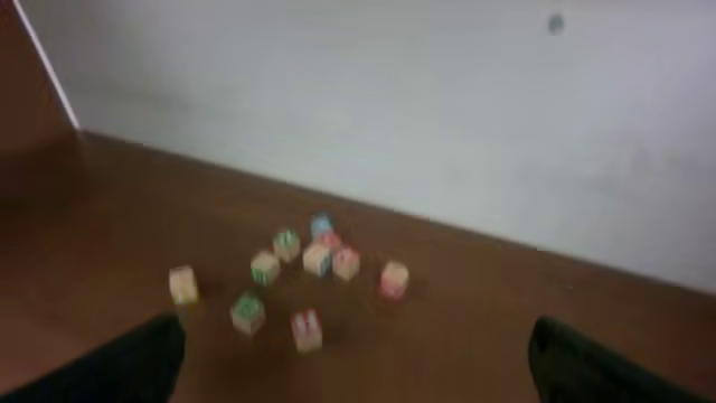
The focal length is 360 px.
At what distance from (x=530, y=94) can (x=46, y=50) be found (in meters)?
1.044

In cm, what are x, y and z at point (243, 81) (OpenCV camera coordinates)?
(-20.5, -21.9, 66.6)

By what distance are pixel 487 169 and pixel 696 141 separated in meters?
0.247

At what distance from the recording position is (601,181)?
0.509 metres

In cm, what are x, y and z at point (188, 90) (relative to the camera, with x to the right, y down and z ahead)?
(-33.6, -22.2, 72.9)

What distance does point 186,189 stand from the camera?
73.1cm

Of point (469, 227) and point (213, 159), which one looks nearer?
point (469, 227)

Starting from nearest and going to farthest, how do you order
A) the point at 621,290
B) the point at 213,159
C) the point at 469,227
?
the point at 621,290 < the point at 469,227 < the point at 213,159

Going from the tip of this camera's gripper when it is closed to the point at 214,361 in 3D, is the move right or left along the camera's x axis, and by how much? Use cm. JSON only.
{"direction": "left", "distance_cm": 16.6}

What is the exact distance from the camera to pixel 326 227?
0.591 metres

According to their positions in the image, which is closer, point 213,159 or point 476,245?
point 476,245

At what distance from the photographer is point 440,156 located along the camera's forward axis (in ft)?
1.933

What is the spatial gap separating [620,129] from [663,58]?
0.089 metres

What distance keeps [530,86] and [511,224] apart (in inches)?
8.97

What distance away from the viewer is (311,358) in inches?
16.99

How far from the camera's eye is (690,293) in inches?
20.73

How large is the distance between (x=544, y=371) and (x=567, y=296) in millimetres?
514

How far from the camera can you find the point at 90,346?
43.9 centimetres

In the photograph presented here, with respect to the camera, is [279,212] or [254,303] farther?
[279,212]

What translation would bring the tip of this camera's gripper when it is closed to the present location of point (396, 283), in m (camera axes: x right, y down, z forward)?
(0.058, 0.080, 0.406)

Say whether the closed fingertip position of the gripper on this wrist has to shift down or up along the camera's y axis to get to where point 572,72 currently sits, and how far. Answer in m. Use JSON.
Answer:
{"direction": "up", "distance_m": 0.196}

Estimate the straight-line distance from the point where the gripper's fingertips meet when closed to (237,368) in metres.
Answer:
0.387

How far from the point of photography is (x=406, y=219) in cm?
65.8

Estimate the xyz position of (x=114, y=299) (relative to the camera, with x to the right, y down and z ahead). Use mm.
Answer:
(-332, 137, 498)

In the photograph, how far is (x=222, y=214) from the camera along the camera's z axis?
2.184ft

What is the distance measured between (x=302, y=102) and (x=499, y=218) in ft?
1.287

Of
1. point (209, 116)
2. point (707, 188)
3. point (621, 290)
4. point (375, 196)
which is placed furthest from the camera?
point (209, 116)
